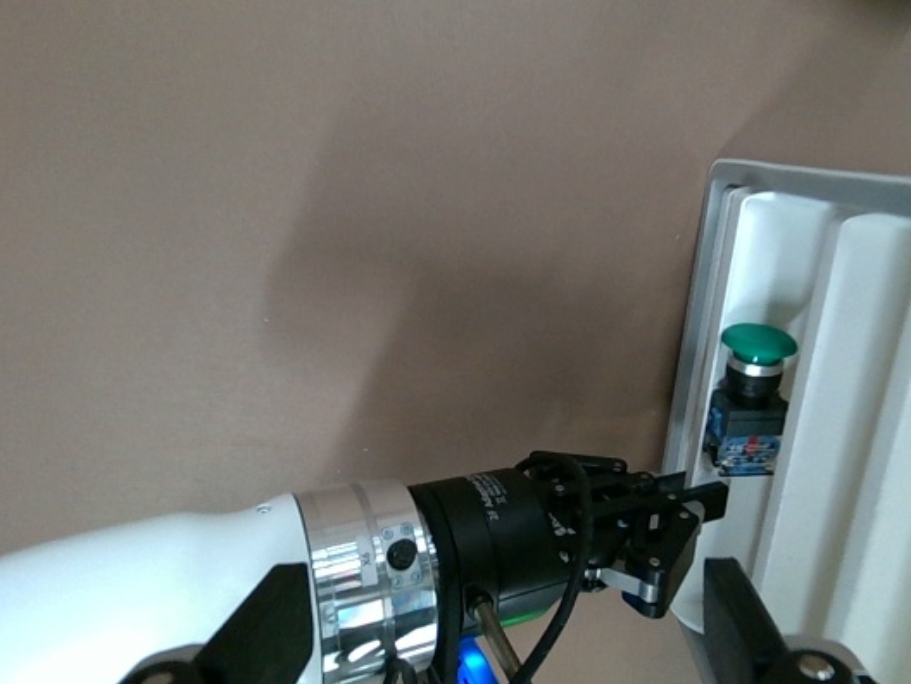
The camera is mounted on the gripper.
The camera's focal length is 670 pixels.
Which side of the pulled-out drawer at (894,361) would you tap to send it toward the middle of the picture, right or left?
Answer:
Right
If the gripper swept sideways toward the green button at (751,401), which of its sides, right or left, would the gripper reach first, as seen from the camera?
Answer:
Left
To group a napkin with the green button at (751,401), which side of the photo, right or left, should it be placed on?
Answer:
Right
